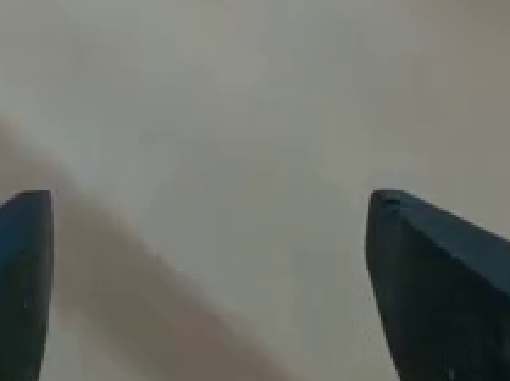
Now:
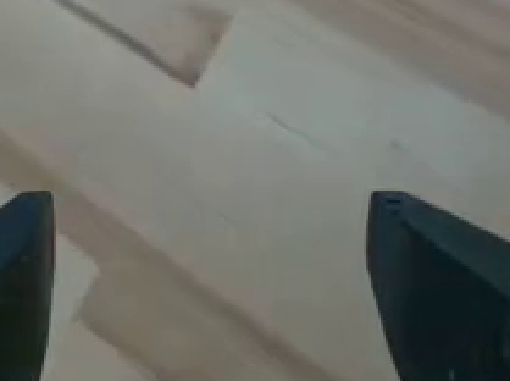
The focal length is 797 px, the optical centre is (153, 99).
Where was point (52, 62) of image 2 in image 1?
out of view
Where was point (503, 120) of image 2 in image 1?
hidden
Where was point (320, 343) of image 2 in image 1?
out of view
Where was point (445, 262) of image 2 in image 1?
on the gripper
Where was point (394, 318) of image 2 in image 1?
on the gripper
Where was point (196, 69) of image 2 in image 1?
out of view
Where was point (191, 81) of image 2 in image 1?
out of view
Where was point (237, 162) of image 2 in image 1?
out of view
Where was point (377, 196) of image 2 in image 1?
on the gripper
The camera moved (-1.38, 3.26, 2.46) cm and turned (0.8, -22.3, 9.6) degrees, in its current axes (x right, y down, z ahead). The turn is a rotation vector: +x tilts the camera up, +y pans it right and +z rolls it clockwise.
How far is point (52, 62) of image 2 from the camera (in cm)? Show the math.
In image 1: out of view, so can't triangulate
Depth ≈ 18.6 cm
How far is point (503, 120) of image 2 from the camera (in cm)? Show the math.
In image 1: hidden, so can't triangulate
Depth ≈ 13.6 cm
